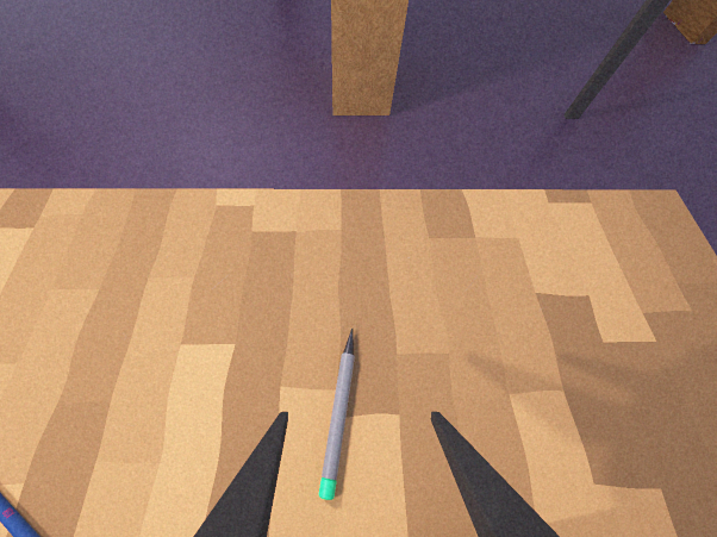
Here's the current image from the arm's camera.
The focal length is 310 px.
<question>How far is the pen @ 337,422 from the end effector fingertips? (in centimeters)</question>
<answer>10.4 centimeters from the fingertips.</answer>
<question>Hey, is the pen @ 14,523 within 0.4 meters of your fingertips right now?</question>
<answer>Yes</answer>
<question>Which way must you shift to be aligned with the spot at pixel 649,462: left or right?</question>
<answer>Right, as far as I can tell.</answer>
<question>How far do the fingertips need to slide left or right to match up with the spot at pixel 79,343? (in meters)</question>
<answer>Roughly 0.202 meters to the left.</answer>
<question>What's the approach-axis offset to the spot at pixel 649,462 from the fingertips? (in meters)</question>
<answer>Approximately 0.067 meters.</answer>
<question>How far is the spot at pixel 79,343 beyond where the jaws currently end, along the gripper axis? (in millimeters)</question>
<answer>Close to 124 millimeters.</answer>
